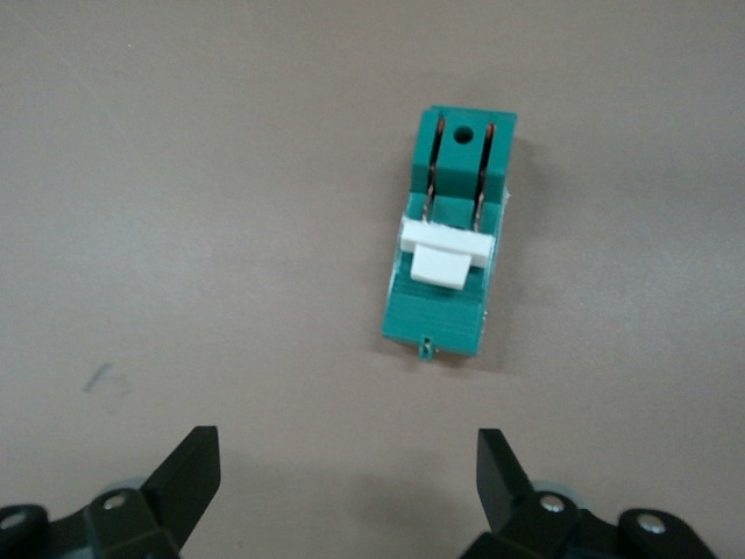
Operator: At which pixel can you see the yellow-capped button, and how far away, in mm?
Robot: Not in this picture.
